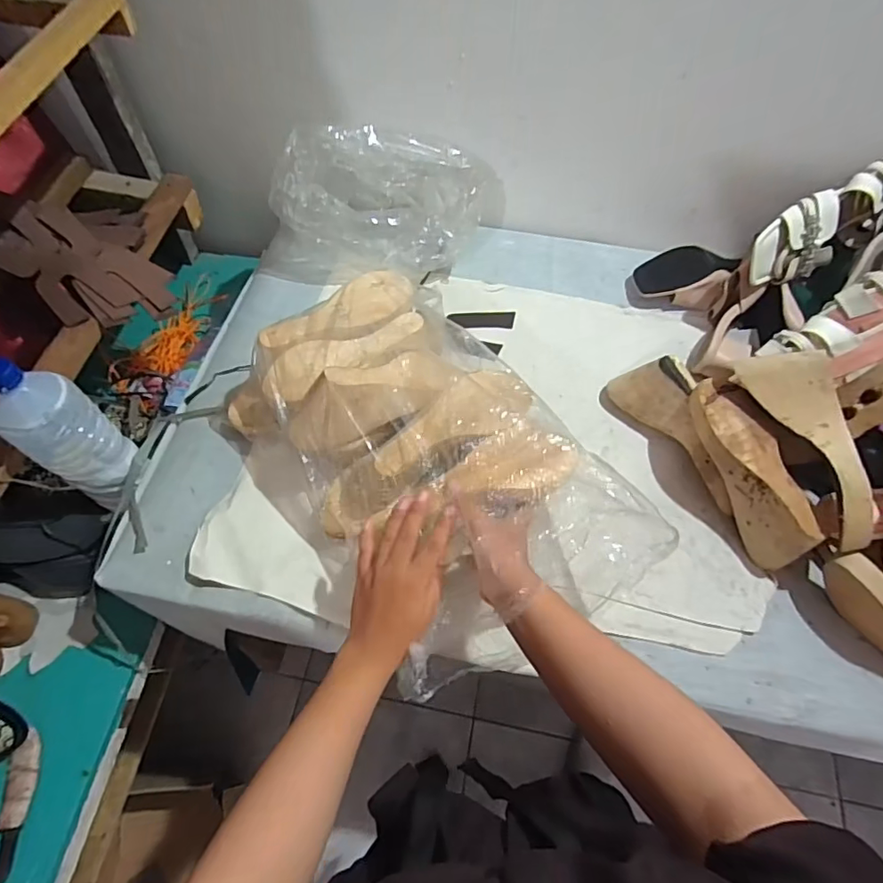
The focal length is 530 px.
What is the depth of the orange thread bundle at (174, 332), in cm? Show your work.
Endpoints: (204, 303), (135, 372)
Actual size ~ 17.3 cm
Apparent size = sqrt((204 - 135)**2 + (372 - 303)**2) = 98 px
Depth = focal length * actual size / apparent size = 530 * 17.3 / 98 = 93.6 cm
